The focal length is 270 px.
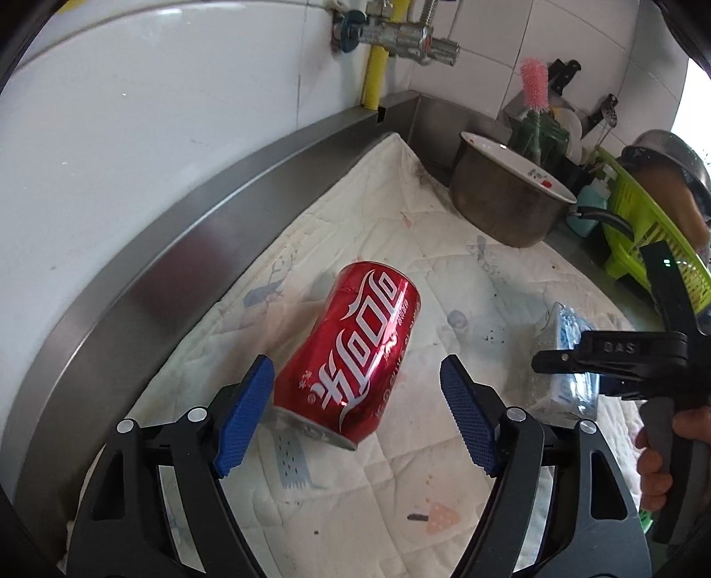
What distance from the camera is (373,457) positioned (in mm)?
158

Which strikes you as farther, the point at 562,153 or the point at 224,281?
the point at 562,153

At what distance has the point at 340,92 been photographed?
216mm

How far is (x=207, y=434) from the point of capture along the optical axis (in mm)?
65

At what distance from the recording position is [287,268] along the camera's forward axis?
0.664 ft

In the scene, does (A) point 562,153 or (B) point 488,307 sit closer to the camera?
(B) point 488,307

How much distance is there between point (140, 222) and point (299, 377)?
0.113 meters

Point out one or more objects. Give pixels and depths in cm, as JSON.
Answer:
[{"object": "quilted cloth", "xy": [355, 511], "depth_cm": 13.3}, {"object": "metal pot", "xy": [502, 199], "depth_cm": 28.0}, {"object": "red can", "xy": [355, 355], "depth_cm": 13.6}]

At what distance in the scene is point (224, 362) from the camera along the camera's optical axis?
16.1 cm

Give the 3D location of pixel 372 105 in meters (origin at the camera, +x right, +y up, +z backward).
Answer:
(0.016, 0.203, -0.257)

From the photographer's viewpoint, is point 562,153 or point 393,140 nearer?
point 393,140

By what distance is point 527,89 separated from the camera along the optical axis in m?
0.301

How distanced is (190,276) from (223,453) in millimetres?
95

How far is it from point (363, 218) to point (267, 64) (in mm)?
185

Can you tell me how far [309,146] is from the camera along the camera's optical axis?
0.178 m

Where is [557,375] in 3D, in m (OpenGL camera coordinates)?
(0.158, -0.070, -0.166)

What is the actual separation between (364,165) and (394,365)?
218mm

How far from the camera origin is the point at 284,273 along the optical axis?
0.655 ft
